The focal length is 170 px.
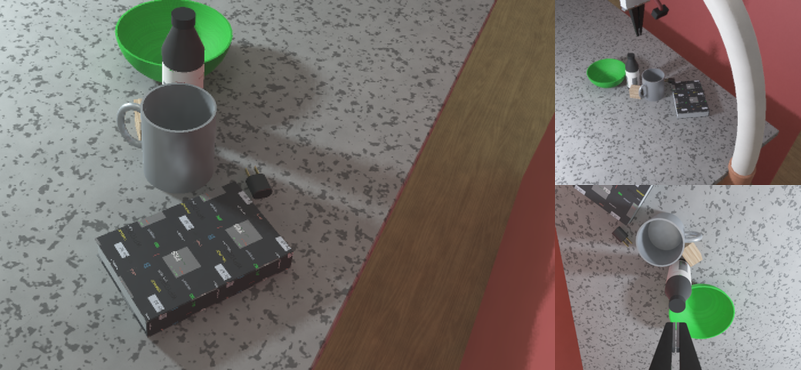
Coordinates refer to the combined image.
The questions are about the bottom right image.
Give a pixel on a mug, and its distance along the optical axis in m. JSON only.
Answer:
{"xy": [663, 240], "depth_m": 0.411}

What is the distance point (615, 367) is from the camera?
0.63 meters

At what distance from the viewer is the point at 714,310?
490 mm

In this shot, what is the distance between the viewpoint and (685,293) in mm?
314

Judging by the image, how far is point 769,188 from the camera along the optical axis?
359 millimetres

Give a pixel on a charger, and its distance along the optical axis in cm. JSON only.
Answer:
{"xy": [621, 235], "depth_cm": 39.8}

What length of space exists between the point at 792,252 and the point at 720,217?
8.07 inches

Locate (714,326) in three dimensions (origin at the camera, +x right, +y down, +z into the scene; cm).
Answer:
(10.2, 13.9, 48.0)

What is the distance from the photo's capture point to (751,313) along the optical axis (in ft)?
1.65

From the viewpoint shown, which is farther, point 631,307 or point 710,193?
point 631,307

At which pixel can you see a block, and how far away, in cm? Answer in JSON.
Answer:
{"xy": [692, 254], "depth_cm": 38.1}

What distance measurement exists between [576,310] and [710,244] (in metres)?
0.45

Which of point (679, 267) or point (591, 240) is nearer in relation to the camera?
point (679, 267)

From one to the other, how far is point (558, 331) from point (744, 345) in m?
0.84

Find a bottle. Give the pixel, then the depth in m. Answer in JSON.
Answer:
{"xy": [678, 285], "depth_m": 0.316}

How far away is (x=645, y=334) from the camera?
1.817ft

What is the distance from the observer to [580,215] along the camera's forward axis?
0.40m

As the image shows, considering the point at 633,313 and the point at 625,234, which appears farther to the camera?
the point at 633,313

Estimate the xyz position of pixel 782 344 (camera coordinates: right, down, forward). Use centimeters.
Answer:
(34.2, 21.9, 55.2)

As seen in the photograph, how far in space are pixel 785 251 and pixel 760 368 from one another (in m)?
0.44

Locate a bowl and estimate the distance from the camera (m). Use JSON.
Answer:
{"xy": [706, 312], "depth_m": 0.499}

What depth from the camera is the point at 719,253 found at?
1.396 ft
